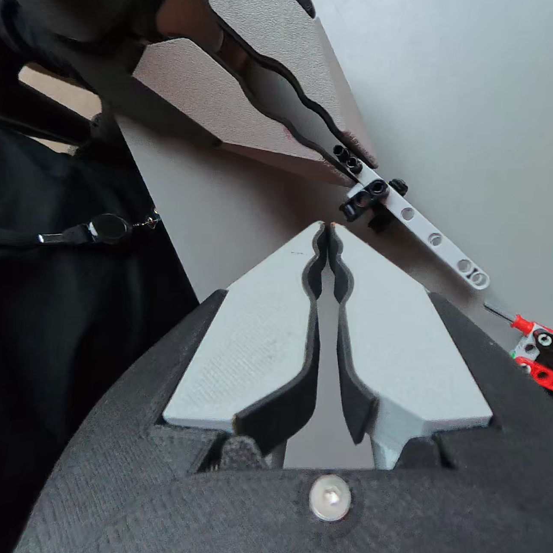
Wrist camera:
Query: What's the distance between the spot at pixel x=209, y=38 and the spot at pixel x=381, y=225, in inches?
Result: ~4.9in
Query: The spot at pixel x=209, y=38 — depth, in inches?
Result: ~6.5in
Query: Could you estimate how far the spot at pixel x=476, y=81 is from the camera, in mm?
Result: ~160mm
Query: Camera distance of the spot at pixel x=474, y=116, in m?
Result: ~0.163m
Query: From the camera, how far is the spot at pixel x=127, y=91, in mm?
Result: ~145mm
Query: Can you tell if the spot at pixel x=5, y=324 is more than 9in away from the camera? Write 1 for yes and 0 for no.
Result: 1
